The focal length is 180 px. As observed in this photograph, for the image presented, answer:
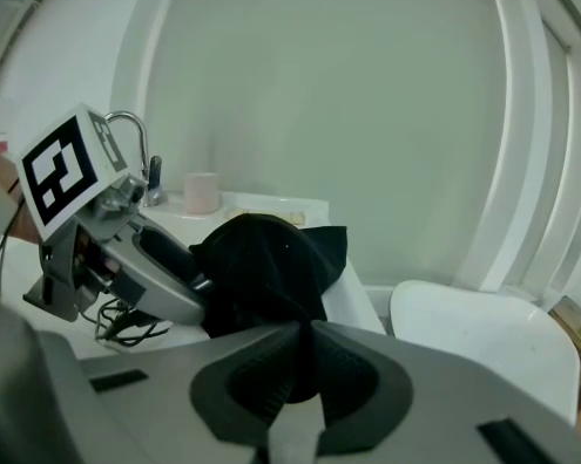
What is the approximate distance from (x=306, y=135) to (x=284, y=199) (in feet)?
0.78

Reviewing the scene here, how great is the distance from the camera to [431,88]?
42.1 cm

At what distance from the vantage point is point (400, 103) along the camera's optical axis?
1.518ft

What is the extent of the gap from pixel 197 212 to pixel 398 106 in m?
0.71

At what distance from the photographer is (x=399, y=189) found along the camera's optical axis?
1.880ft

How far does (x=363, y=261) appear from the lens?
27.01 inches

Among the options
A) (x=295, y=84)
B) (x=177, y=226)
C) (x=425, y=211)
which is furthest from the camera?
(x=425, y=211)

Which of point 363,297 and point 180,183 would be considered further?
point 180,183

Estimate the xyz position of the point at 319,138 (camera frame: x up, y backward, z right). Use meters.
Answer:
(0.306, -0.535, 0.093)

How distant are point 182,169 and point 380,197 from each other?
73.9 cm

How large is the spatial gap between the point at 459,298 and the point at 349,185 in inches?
26.74

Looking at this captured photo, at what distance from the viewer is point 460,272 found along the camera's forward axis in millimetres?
675

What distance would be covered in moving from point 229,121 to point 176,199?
0.31 meters

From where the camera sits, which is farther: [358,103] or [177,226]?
[358,103]

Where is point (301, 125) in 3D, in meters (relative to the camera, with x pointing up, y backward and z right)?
(0.345, -0.524, 0.031)

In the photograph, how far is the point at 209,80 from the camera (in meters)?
0.48

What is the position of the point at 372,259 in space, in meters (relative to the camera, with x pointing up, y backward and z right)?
(-0.114, -0.680, 0.338)

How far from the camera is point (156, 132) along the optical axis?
0.55 meters

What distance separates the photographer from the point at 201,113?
1.706 feet

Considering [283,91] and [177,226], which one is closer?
[177,226]

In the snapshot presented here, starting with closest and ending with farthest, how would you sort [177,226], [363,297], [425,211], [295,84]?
1. [363,297]
2. [177,226]
3. [295,84]
4. [425,211]

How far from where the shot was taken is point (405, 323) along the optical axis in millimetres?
435

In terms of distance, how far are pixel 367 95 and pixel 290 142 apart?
12.13 inches
